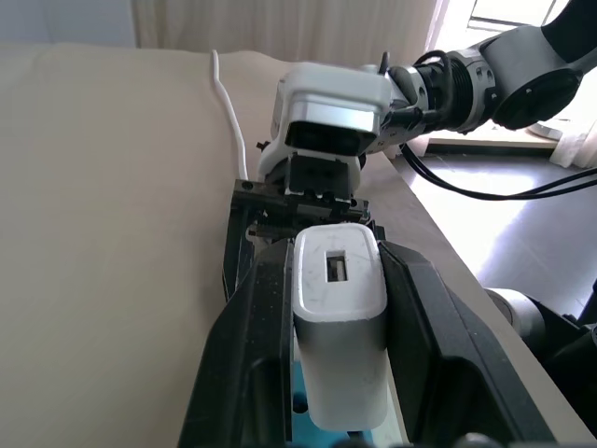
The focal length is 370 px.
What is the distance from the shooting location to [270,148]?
0.211 m

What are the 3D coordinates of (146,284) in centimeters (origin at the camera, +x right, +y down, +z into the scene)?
(-8.6, 3.3, 20.8)

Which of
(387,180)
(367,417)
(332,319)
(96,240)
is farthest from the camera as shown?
(387,180)

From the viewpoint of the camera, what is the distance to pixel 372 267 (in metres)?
0.090

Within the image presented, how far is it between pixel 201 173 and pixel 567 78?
29.5 centimetres

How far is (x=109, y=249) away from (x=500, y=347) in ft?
0.731

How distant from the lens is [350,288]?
8.5 cm

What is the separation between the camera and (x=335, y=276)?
0.298 ft

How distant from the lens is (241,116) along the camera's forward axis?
0.412 m

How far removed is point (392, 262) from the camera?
0.277ft

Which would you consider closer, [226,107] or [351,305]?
[351,305]

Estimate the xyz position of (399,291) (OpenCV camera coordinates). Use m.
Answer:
(0.021, 0.014, 0.077)

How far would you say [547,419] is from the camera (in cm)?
17.5

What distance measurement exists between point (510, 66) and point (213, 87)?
13.48 inches

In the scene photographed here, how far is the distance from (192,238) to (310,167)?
94mm

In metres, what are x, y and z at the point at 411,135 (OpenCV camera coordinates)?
(0.095, -0.075, 0.310)

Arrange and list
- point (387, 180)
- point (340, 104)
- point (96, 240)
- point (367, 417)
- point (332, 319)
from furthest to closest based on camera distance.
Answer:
point (387, 180)
point (96, 240)
point (340, 104)
point (367, 417)
point (332, 319)

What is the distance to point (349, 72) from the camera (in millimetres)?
153

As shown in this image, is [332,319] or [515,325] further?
[515,325]

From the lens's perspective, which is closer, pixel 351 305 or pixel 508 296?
pixel 351 305

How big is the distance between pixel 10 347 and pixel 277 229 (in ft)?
0.456

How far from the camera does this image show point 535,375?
0.193 meters

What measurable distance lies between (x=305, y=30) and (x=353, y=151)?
1251mm
